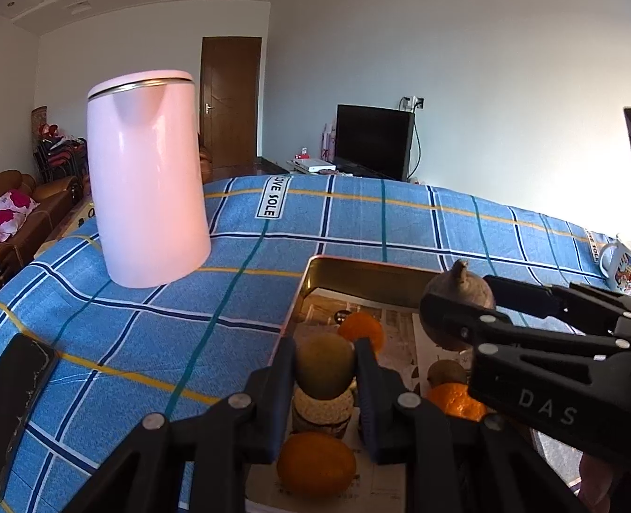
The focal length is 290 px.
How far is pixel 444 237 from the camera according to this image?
0.366 m

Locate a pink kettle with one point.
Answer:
(148, 181)

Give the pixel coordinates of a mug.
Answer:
(626,260)

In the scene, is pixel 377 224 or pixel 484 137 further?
pixel 484 137

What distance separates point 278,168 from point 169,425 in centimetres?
382.3

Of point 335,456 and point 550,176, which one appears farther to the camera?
point 550,176

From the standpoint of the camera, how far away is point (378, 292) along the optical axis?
255mm

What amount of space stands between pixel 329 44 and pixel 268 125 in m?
1.851

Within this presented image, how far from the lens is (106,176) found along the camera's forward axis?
0.687 ft

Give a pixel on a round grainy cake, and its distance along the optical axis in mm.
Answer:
[321, 409], 133 mm

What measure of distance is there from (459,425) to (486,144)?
152.8cm

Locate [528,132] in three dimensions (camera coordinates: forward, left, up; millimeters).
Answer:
(965, -971, 593)

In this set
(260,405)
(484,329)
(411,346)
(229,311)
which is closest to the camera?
(260,405)

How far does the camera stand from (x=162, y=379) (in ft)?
0.551

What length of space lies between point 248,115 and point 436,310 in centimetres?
450.2

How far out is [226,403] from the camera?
0.072 metres

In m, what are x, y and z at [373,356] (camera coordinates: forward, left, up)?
(0.100, -0.021, -0.037)

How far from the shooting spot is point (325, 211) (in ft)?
1.272

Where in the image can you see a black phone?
(5,415)

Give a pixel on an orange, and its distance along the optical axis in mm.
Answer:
(317, 467), 104 mm

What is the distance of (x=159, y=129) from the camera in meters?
0.214

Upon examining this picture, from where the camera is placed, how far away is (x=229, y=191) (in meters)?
0.411

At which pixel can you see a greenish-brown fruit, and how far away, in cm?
(325, 366), 10.0 cm
